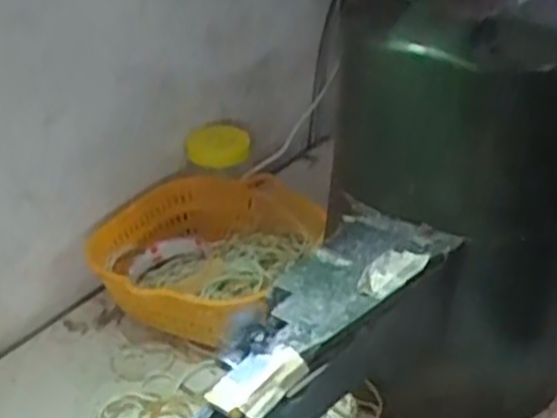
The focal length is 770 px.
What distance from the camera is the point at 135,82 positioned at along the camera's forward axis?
0.78 m

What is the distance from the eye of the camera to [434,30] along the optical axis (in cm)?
48.9

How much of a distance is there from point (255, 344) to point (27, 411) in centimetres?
29.9

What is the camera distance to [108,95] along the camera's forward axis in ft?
2.46

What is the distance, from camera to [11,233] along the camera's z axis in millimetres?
690

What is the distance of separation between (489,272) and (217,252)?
263 mm

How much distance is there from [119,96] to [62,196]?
11.5 centimetres

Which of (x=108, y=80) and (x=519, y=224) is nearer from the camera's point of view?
(x=519, y=224)

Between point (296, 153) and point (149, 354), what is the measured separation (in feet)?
1.32

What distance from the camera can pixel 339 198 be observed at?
1.965ft

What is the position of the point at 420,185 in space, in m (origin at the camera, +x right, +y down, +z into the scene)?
(0.119, -0.019, 0.636)

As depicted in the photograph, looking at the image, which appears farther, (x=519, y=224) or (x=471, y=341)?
(x=471, y=341)

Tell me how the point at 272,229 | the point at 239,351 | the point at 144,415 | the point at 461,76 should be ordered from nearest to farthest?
1. the point at 239,351
2. the point at 461,76
3. the point at 144,415
4. the point at 272,229

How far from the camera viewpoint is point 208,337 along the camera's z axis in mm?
668

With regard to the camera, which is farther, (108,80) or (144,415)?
(108,80)

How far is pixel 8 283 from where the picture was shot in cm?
69.5

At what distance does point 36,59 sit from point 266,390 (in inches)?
15.43

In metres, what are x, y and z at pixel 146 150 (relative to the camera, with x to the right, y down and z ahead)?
(-0.140, -0.063, 0.819)

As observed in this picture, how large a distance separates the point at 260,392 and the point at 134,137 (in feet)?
1.46

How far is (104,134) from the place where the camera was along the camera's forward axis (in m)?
0.76

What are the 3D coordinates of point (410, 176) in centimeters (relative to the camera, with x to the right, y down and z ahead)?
(11.0, -2.7, 63.9)

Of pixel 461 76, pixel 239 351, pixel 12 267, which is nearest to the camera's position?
pixel 239 351

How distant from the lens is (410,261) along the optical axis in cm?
51.3
